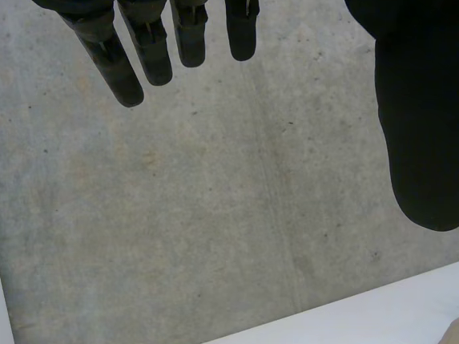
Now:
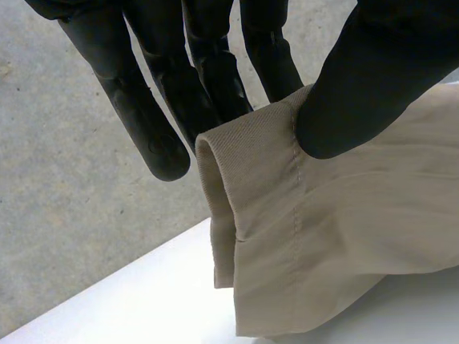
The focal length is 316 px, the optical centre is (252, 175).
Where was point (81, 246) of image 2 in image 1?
[157, 318]
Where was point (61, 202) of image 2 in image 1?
[154, 273]
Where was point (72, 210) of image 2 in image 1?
[160, 283]
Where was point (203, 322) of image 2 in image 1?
out of view
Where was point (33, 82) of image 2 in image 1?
[166, 171]
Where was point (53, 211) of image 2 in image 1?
[145, 280]
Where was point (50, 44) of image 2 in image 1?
[187, 145]
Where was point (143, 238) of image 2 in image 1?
[211, 325]
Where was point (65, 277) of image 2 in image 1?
[135, 343]
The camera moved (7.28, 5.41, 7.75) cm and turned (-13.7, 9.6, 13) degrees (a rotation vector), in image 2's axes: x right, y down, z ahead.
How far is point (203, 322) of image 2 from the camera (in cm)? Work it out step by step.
Match in image 1: out of view, so can't triangulate
Depth ≈ 36.0 cm
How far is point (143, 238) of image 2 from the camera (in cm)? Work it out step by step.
Match in image 1: (211, 325)
Lens distortion: small
Without the rotation = (211, 325) rotated by (13.7, -9.6, -13) degrees = (187, 254)
Shift in x = 187 - 143 = 44 px
Pixels from centre = 187 - 252 = -65 px
Depth = (focal length * move right - pixels from centre * move ahead) / shift = (316 * 7.28 - (-65) * 7.75) / 44 = (2300.48 - (-503.75)) / 44 = 2804.23 / 44 = 63.7 cm
